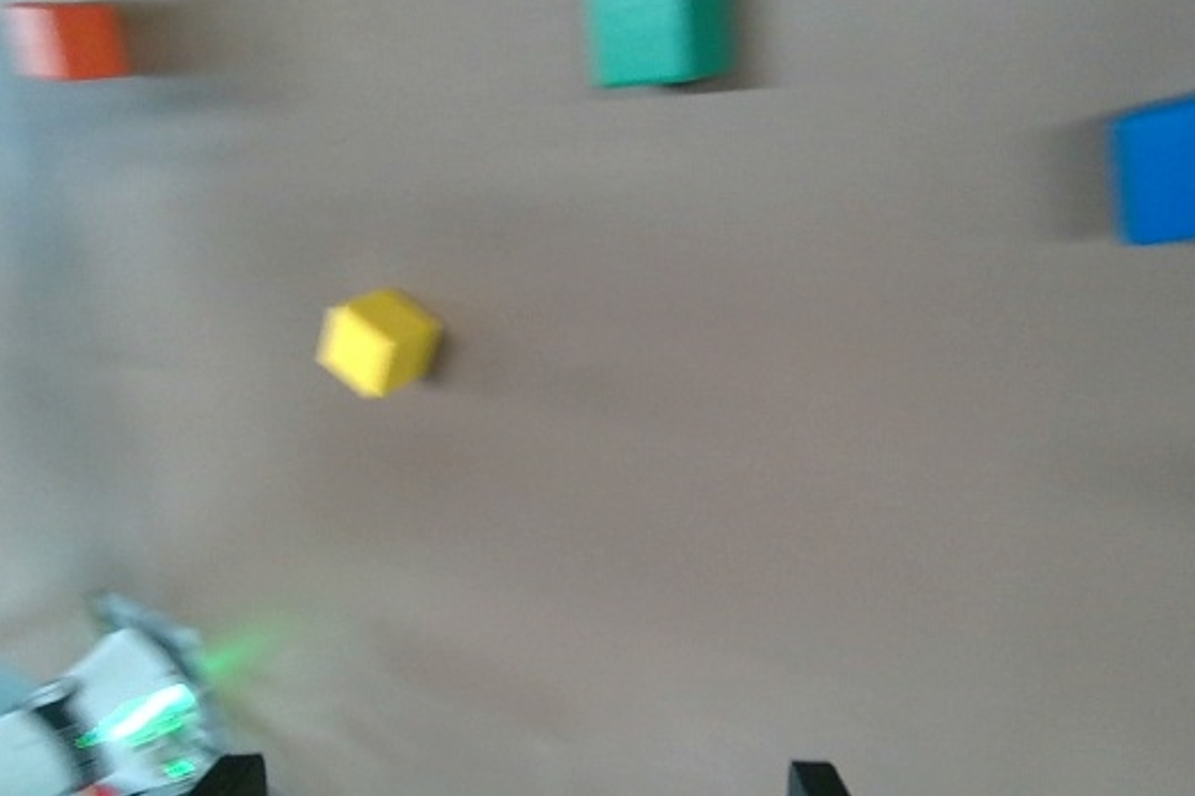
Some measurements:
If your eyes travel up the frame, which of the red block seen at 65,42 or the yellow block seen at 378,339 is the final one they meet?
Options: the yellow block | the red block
the red block
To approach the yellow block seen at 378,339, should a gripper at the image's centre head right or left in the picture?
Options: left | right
left
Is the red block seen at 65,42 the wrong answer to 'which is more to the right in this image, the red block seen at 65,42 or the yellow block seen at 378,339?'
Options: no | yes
yes
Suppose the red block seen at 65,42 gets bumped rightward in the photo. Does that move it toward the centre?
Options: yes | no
yes
